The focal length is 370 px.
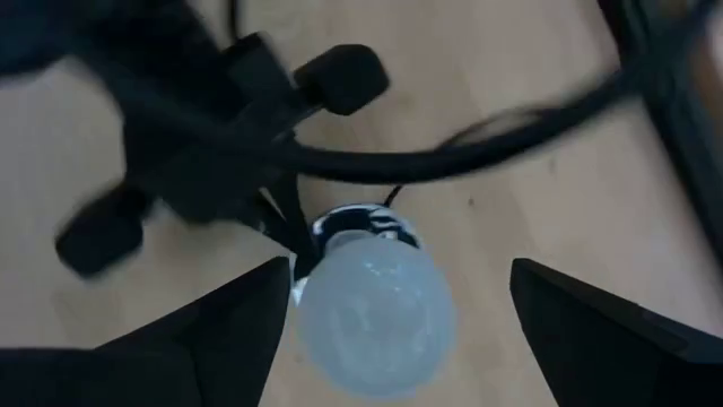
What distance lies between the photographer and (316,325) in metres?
0.125

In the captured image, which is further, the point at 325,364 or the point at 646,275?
the point at 646,275

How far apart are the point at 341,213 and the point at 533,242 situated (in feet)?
0.492

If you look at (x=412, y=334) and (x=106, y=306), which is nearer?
(x=412, y=334)

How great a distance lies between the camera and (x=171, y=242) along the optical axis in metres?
0.264

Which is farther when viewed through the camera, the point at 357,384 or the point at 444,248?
the point at 444,248

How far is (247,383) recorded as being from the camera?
0.078 m

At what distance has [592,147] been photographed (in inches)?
11.33

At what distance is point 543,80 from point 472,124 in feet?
0.225

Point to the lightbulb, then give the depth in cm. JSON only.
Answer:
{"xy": [379, 311], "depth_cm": 12.3}

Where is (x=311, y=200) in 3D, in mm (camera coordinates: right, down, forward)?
(-40, -3, 272)

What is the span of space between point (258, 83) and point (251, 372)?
0.357 feet

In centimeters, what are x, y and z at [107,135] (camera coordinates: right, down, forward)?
(-18.8, -5.1, 26.4)

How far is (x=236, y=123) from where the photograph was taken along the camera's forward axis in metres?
0.134

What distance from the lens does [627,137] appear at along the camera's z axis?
29.0cm

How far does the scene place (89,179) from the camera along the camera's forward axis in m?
0.262

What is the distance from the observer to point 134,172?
12.7 centimetres

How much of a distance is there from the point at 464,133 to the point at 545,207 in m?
0.085
